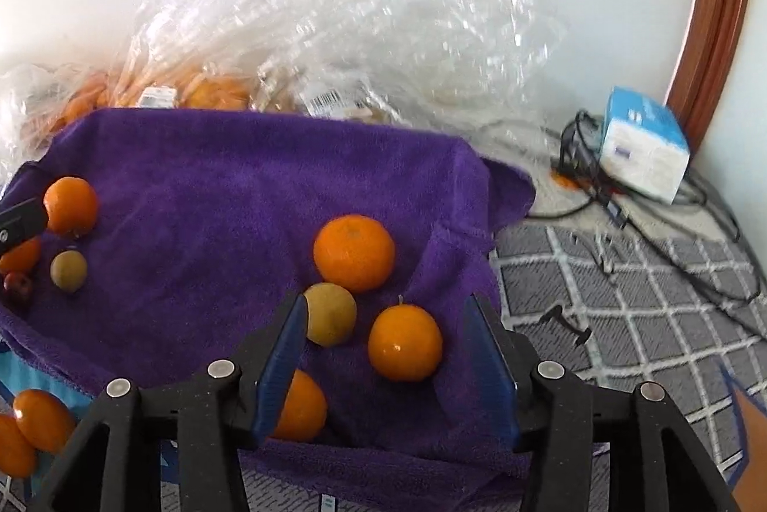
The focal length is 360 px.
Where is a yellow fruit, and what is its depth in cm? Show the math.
Location: (329, 314)
Edge pixels: (328, 282), (334, 345)
Apparent span = √((334 - 328)² + (345 - 282)²) = 63 px
Real span ≈ 2.7 cm
Depth = focal length × real span / apparent span = 360 × 2.7 / 63 = 15.4 cm
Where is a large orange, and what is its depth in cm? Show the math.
Location: (354, 253)
Edge pixels: (316, 236), (393, 269)
Apparent span = √((393 - 316)² + (269 - 236)²) = 84 px
Real span ≈ 4.1 cm
Depth = focal length × real span / apparent span = 360 × 4.1 / 84 = 17.6 cm
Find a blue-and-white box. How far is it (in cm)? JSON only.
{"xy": [646, 142], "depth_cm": 25.9}
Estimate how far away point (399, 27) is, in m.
0.287
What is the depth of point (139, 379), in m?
0.125
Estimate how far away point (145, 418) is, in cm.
5.4
